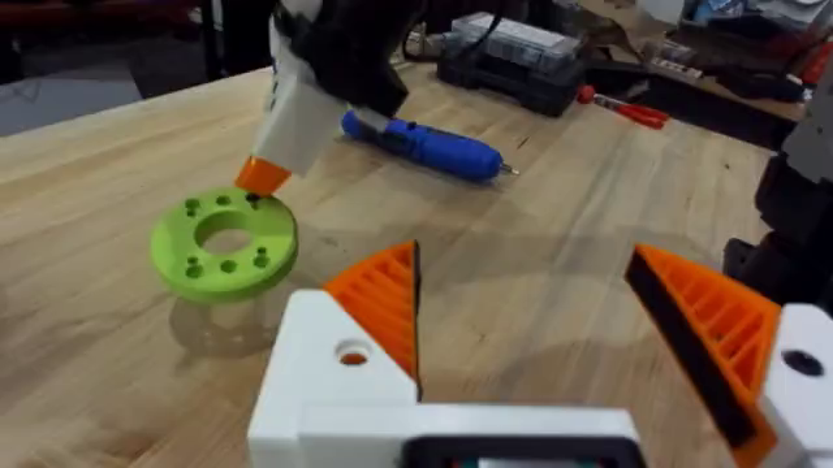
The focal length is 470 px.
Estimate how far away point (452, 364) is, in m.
0.35
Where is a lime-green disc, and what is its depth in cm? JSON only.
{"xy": [212, 278], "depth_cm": 27.7}
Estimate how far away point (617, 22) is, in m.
1.29
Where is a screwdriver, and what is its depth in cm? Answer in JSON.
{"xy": [458, 155], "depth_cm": 55.3}
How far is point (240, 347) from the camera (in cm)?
33.5
